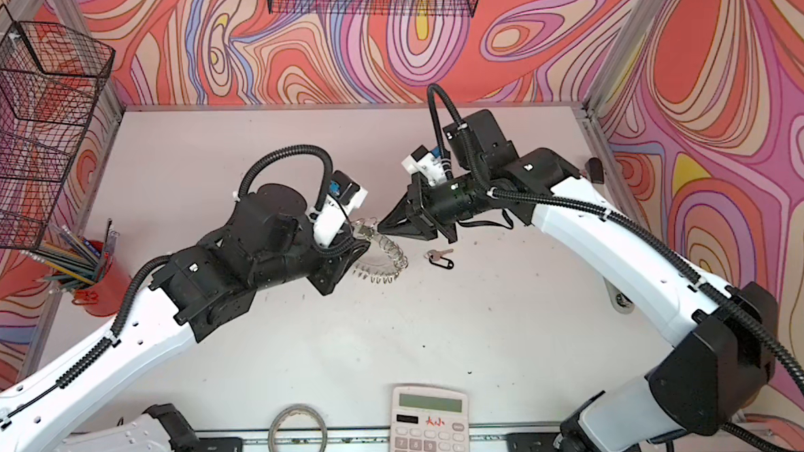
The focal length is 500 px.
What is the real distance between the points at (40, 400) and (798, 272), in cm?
95.4
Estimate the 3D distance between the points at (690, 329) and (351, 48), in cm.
87.2
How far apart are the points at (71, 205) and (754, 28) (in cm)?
130.6
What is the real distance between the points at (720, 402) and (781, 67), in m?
0.58
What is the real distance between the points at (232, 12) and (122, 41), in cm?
26.3
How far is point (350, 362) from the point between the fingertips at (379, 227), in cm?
26.9
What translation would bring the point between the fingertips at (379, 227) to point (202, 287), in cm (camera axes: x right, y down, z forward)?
-19.7, 2.1, -25.9
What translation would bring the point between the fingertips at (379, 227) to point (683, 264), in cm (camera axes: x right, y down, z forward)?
26.3, -0.6, -27.8
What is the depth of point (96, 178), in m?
1.14
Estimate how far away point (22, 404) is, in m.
0.41
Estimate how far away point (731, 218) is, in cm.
84.4
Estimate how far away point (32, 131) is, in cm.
94.3
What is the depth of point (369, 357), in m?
0.85
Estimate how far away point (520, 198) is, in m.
0.57
